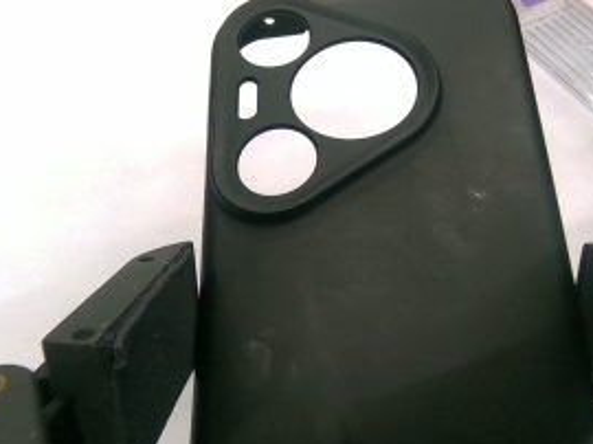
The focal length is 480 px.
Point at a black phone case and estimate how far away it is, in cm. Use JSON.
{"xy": [396, 403], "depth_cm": 8.3}
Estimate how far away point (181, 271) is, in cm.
8.6
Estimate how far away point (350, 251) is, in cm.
9.2
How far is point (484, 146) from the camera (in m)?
0.096
